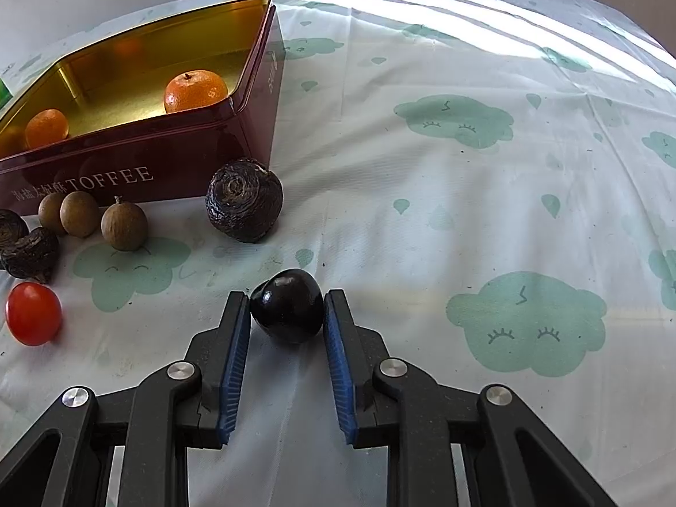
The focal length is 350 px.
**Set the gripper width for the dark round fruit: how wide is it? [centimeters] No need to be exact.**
2cm

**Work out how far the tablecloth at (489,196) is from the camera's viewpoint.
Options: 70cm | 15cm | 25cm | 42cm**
15cm

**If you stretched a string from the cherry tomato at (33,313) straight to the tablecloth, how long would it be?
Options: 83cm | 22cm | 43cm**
22cm

